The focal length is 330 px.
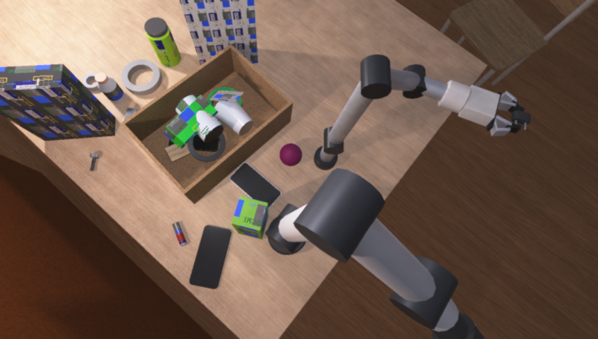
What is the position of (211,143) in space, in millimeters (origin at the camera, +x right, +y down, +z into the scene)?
(-259, -76, 973)

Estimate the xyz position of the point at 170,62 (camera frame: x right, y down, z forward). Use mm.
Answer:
(-402, -334, 1024)

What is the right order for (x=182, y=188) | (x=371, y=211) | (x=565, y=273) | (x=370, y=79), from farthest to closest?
(x=565, y=273) → (x=182, y=188) → (x=370, y=79) → (x=371, y=211)

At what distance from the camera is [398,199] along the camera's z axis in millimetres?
1964

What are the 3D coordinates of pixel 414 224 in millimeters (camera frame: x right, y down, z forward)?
(678, 321, 1926)

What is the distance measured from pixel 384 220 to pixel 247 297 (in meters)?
1.233

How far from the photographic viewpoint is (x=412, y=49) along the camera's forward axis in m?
1.156

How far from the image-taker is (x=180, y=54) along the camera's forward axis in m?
1.054

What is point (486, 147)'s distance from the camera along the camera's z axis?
6.966ft

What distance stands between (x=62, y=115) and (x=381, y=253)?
841 mm

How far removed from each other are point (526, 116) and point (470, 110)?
122mm

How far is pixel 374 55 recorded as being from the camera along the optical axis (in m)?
0.566

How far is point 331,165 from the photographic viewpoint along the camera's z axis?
96.0 centimetres

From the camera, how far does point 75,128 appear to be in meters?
0.894

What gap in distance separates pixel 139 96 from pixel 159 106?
0.516 ft

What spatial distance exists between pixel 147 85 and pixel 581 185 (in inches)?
100.39

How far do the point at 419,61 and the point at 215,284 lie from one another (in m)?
0.971

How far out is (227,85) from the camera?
3.433 ft

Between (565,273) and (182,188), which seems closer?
(182,188)

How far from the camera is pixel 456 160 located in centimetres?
207.7

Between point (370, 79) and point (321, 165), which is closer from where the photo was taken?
point (370, 79)

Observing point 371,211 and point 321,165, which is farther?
point 321,165

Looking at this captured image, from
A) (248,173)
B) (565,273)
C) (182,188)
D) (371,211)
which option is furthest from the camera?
(565,273)
